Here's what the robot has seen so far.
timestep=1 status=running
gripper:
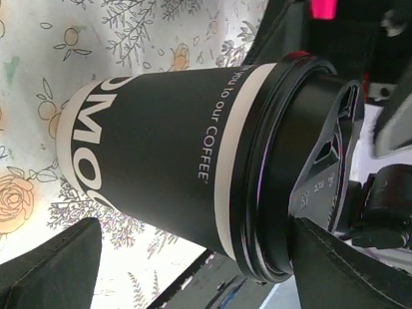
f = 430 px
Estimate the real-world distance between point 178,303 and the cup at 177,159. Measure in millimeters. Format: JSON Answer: {"answer_mm": 195}
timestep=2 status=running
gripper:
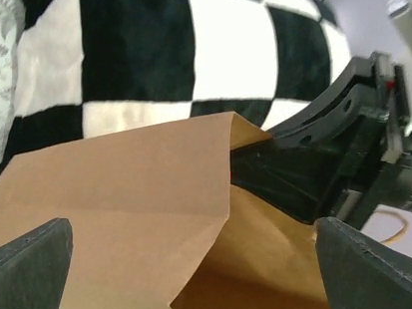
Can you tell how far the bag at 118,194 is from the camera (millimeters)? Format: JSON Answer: {"answer_mm": 277}
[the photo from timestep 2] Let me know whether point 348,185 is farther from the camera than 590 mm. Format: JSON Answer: {"answer": false}
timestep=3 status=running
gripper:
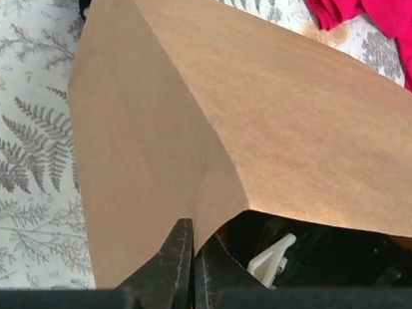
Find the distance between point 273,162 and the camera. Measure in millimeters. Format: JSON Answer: {"answer_mm": 128}
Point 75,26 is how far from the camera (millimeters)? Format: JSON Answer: {"answer_mm": 411}
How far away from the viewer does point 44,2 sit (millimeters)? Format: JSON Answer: {"answer_mm": 401}
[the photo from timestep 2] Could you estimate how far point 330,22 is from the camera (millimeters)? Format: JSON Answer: {"answer_mm": 811}
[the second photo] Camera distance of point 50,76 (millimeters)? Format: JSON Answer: {"answer_mm": 542}
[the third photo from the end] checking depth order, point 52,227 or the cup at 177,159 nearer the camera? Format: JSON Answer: {"answer": "cup at 177,159"}
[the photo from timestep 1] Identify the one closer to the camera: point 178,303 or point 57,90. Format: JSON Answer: {"answer": "point 57,90"}
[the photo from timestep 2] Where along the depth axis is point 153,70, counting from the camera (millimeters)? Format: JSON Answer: {"answer_mm": 534}
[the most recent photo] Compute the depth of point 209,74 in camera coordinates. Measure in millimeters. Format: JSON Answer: {"answer_mm": 175}
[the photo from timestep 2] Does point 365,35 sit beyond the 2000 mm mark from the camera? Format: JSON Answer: {"answer": false}
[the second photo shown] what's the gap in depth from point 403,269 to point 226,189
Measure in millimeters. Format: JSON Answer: {"answer_mm": 131}
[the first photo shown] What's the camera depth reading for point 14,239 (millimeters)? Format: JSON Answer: {"answer_mm": 189}
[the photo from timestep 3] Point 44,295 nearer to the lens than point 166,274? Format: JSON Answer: {"answer": true}
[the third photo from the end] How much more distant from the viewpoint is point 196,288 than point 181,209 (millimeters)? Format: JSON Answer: {"answer_mm": 181}
